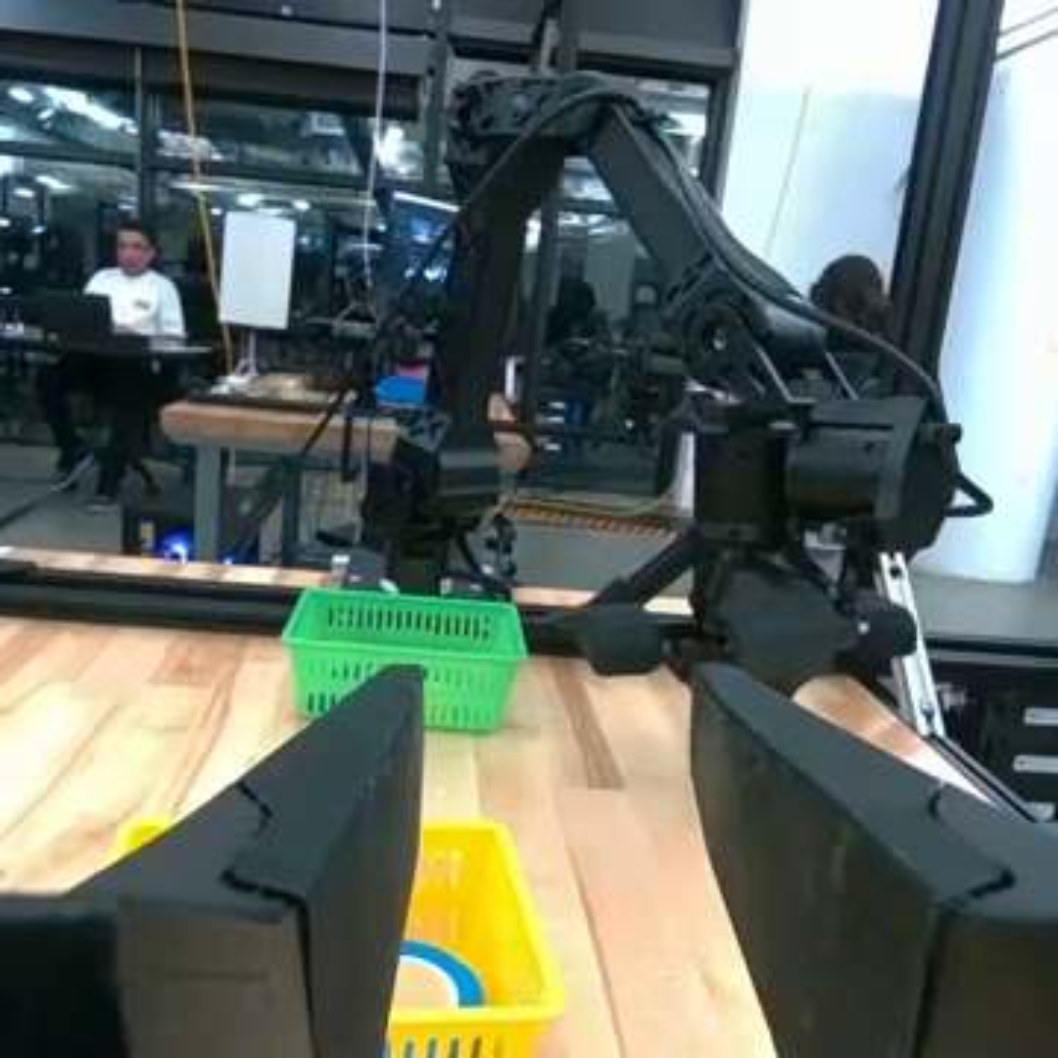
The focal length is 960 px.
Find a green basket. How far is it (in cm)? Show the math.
Location: (465, 677)
Endpoints: (290, 650), (519, 669)
Size in pixels = sqrt((519 - 290)^2 + (669 - 650)^2) = 230 px
Physical size: about 14.4 cm
Depth = focal length * physical size / size in pixels = 960 * 14.4 / 230 = 60.1 cm
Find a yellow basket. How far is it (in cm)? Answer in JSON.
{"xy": [474, 912], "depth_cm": 38.7}
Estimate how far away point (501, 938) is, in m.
0.359
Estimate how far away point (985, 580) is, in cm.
388.2
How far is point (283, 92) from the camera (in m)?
4.698
